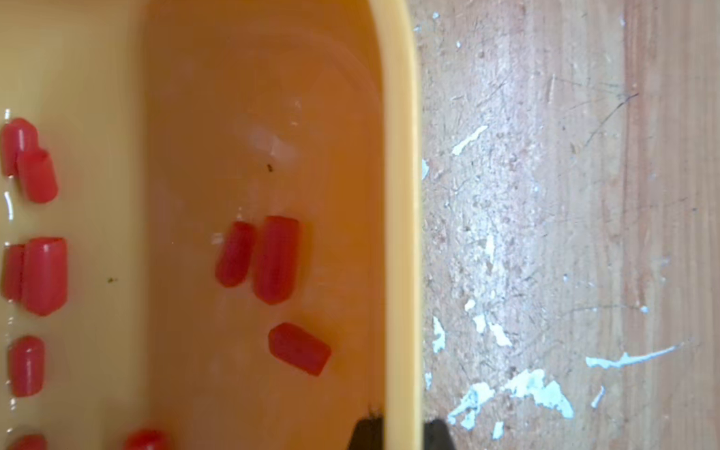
**Question:** Find the distance between point (492, 9) and the camera.
**Answer:** 7.4 in.

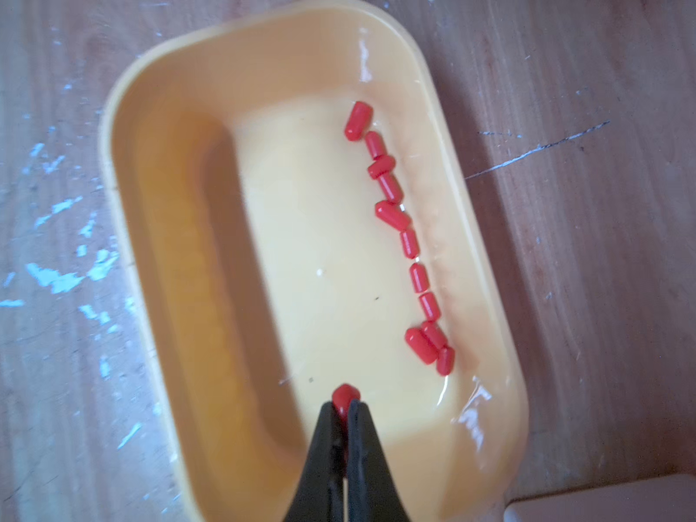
**Question:** Find the distance between point (299, 397) and the camera.
**Answer:** 7.9 in.

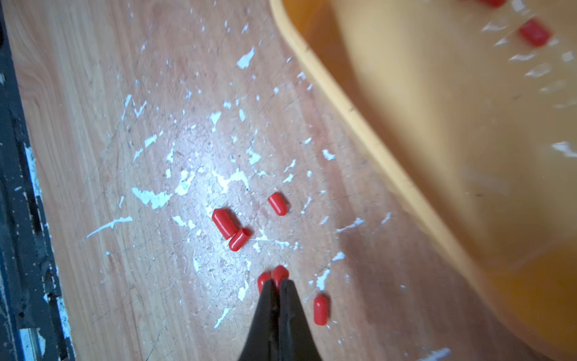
**Question:** Find the distance between point (312, 313) and the camera.
**Answer:** 6.4 in.

